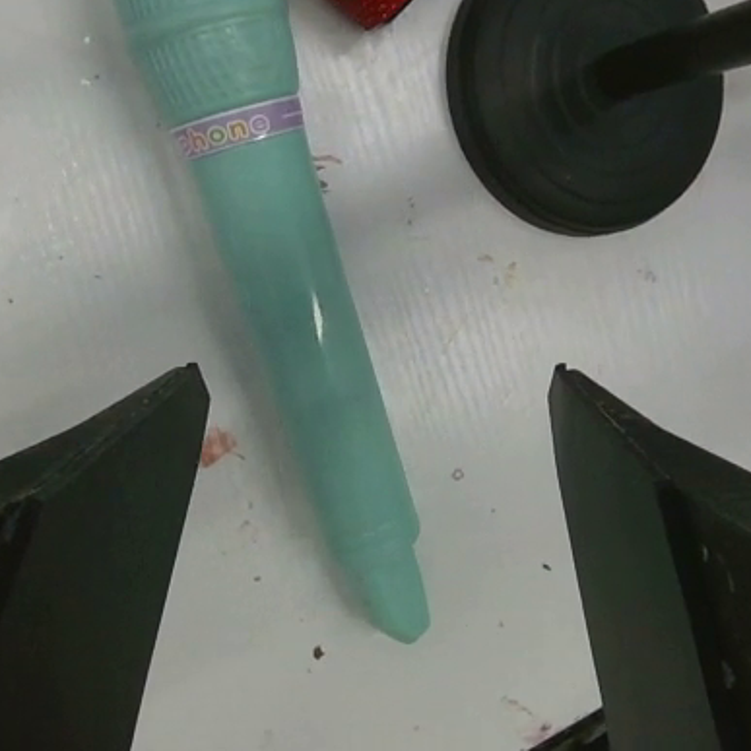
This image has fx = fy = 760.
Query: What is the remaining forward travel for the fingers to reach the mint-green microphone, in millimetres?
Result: 95 millimetres
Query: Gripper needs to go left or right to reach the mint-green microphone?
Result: left
